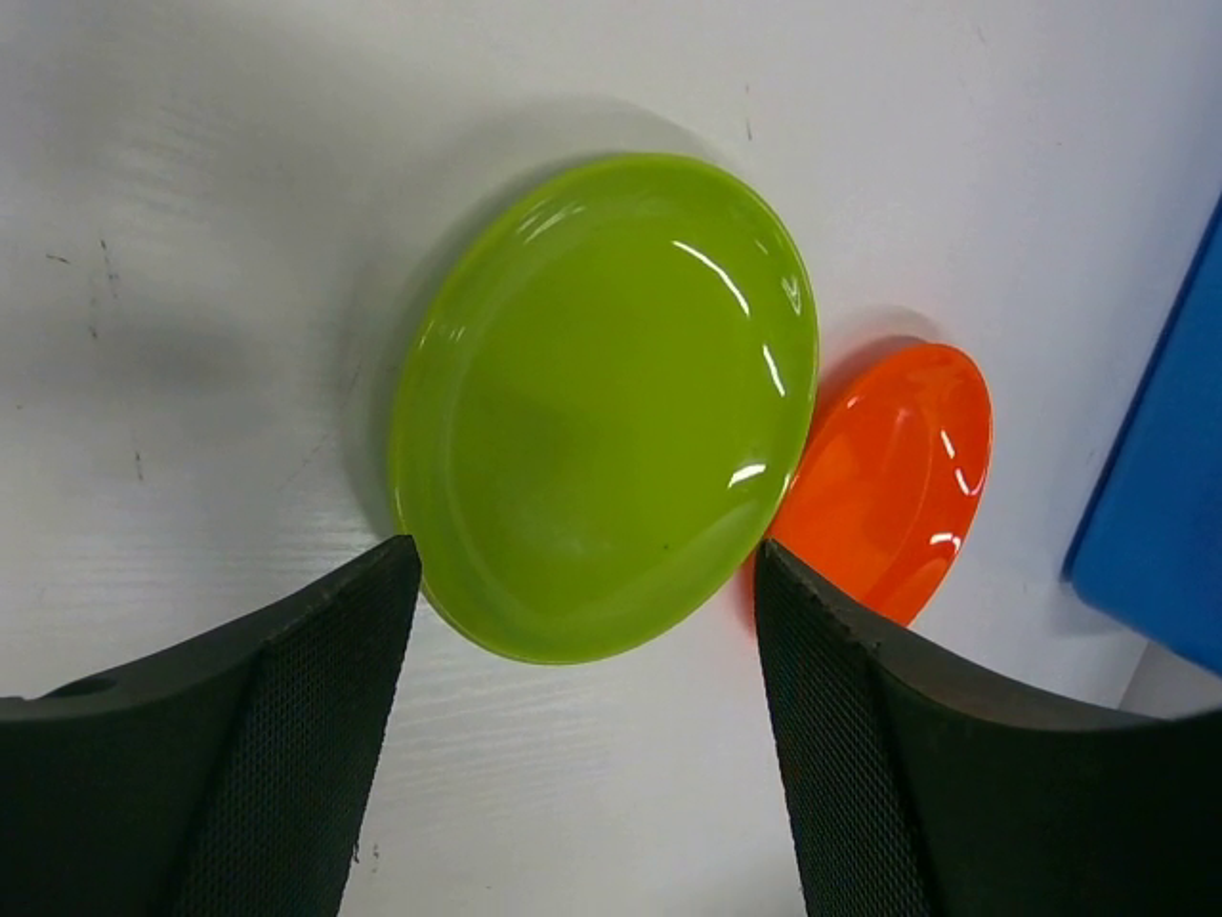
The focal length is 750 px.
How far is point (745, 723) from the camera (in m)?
0.338
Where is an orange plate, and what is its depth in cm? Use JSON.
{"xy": [884, 495], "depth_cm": 33.0}
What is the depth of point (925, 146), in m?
0.274
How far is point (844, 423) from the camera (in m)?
0.290
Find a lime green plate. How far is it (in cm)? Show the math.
Location: (604, 402)
Endpoints: (490, 647), (715, 171)
Size in pixels = √((715 − 490)² + (647 − 171)²) = 526 px
Physical size ≈ 14.6 cm
Distance = focal length × physical size / size in pixels = 750 × 14.6 / 526 = 20.8 cm
